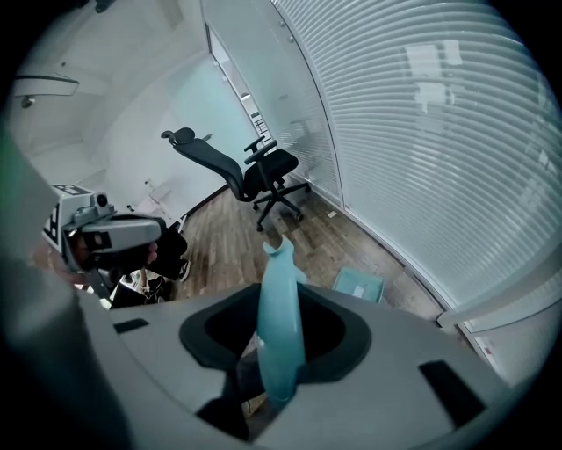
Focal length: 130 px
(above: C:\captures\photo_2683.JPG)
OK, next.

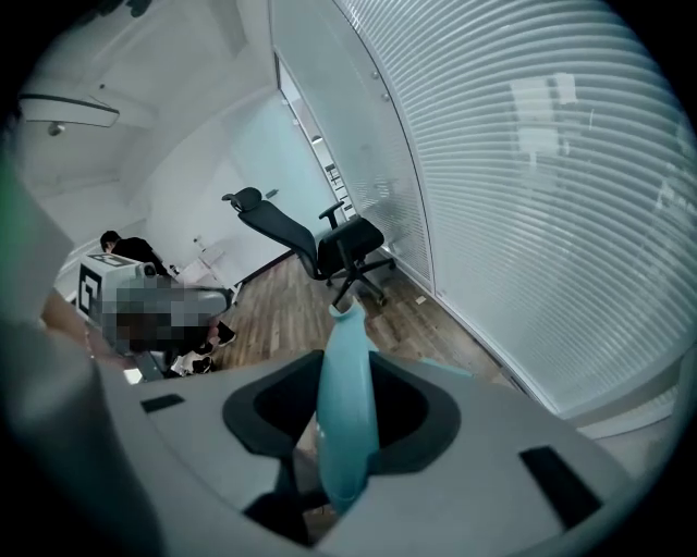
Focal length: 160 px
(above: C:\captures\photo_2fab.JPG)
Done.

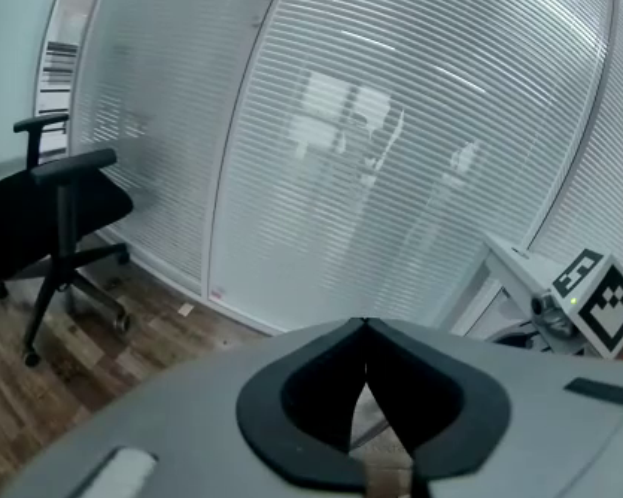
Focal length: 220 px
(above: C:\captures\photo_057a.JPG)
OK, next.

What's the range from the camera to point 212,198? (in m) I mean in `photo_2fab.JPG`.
The camera is 1.869 meters from point 212,198.

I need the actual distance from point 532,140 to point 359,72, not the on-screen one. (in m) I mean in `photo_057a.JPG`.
approx 0.585 meters

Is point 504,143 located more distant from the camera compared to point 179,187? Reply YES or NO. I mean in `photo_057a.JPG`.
NO

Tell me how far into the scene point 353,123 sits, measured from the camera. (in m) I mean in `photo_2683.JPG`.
0.451 meters from the camera.

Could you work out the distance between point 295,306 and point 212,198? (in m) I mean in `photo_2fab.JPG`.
approx 2.065 meters

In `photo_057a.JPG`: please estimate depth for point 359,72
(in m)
Somewhere near 0.498 meters.

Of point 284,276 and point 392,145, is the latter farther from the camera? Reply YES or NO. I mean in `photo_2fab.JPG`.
NO

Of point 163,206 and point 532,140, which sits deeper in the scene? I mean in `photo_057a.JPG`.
It would be point 163,206.

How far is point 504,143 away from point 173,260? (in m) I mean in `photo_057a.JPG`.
About 1.364 meters, straight-line.

